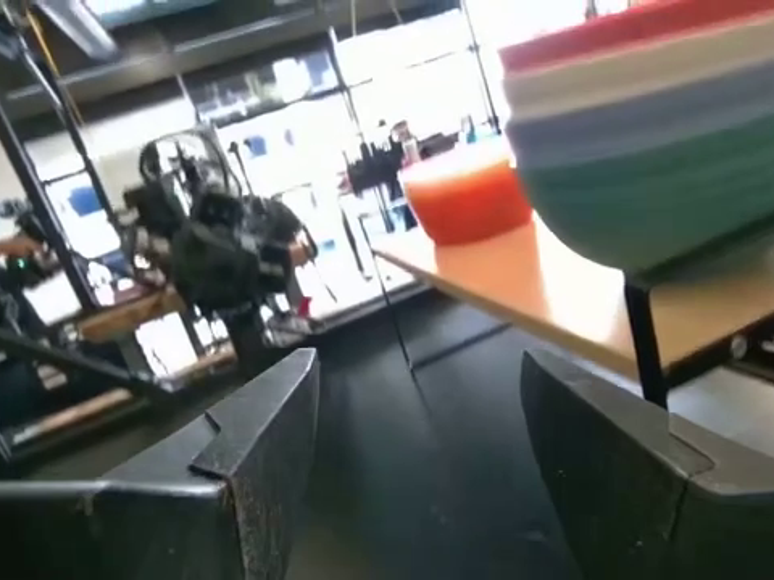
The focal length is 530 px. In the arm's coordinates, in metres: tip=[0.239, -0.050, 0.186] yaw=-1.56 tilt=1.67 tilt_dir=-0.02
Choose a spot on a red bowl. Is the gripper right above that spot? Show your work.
Red bowl: pixel (461, 186)
Spot straight below the gripper: below the image
Offset right in the image ~ 0.051 m
Offset up in the image ~ 0.311 m
Image right, in the arm's axes = (cos(yaw), sin(yaw)) = (cos(-1.56), sin(-1.56)) = (0.011, -1.000)
Image up, in the arm's axes = (-sin(yaw), cos(yaw)) = (1.000, 0.011)
Move = offset right * image right + offset up * image up = 0.051 * (0.011, -1.000) + 0.311 * (1.000, 0.011) = (0.312, -0.048) m
New position = tip + move = (0.239, -0.050) + (0.312, -0.048) = (0.551, -0.098) m
Distance to move = sqrt(0.312**2 + (-0.048)**2) = 0.316 m
Lined up (within 0.02 m)? 0.316 >= 0.02, so no
